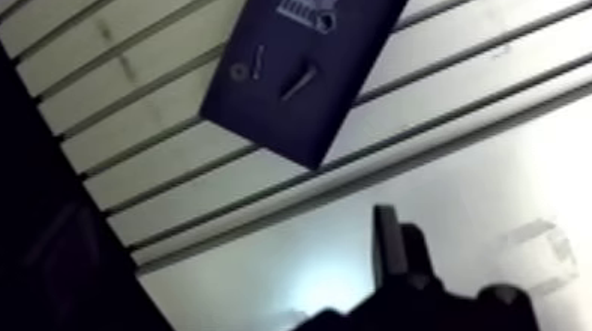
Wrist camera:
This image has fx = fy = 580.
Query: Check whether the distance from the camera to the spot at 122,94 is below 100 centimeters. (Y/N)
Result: Y
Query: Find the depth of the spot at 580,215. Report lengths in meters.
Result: 0.542 meters
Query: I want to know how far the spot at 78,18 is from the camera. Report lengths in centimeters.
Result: 55.6 centimeters
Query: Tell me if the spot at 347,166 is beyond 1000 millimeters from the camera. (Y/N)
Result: N
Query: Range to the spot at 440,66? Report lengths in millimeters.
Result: 524 millimeters
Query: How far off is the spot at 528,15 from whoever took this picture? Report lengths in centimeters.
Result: 48.5 centimeters
